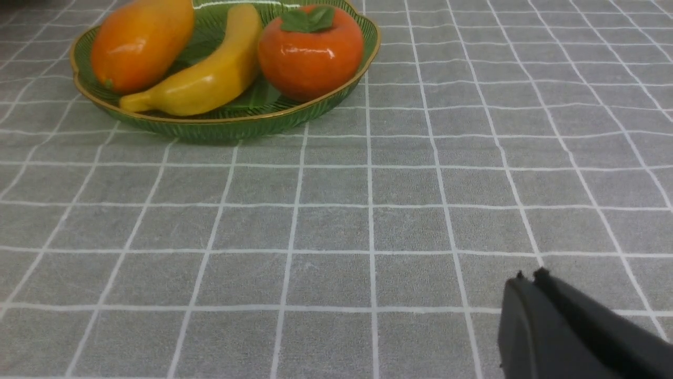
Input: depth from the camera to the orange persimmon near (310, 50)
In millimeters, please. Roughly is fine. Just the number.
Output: 345
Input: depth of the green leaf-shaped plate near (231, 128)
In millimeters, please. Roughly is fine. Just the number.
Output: 323
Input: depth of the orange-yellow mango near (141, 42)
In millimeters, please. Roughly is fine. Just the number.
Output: 364
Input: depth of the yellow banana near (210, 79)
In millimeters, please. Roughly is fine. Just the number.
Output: 361
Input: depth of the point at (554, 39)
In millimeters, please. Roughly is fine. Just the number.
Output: 473
